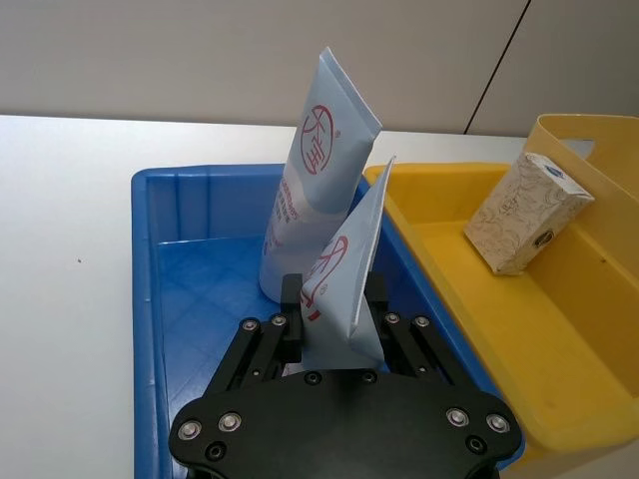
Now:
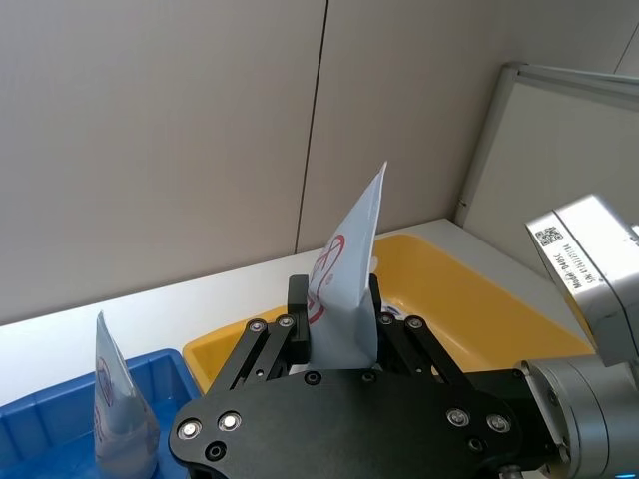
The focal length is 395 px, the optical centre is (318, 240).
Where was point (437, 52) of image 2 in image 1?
out of view
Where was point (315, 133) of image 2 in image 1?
out of view
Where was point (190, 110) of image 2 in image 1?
out of view
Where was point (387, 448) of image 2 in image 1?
on the gripper
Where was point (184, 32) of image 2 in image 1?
out of view
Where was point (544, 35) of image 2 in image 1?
out of view
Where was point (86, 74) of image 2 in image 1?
out of view
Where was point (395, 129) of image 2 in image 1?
out of view
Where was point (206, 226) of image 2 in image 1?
[385, 64]
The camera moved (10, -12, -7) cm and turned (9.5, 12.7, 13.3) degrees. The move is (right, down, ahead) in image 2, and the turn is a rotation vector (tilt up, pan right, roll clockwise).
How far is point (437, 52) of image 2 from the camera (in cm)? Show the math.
Match in image 1: out of view, so can't triangulate
Depth ≈ 69.0 cm
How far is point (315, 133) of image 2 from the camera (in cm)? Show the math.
Match in image 1: out of view, so can't triangulate
Depth ≈ 63.4 cm
